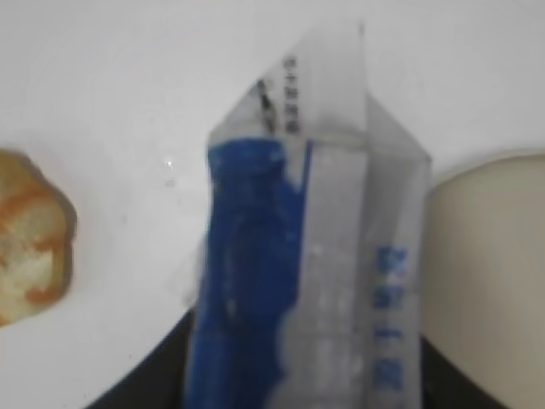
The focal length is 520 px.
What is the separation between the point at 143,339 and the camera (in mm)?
304

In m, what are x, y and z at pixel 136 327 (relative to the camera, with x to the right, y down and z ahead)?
(-0.077, 0.070, 0.303)

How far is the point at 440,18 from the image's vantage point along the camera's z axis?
0.983 feet

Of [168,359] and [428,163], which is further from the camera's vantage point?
[428,163]

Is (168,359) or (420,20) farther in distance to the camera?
(420,20)

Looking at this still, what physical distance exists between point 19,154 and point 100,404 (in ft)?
0.844

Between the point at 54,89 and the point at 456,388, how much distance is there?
281mm

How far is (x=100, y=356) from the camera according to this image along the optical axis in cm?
30.4

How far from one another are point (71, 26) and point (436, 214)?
227 mm

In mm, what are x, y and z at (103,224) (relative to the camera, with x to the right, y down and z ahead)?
(-96, 12, 302)

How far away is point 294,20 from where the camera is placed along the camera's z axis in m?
0.298

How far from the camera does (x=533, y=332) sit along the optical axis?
11.62 inches

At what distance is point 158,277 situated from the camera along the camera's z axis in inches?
11.91

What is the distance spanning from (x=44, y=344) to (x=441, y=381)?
27.5 cm

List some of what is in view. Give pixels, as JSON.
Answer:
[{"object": "milk", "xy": [308, 279]}]

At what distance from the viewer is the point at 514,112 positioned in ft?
0.986

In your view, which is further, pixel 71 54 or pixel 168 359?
pixel 71 54

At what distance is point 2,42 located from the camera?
299mm
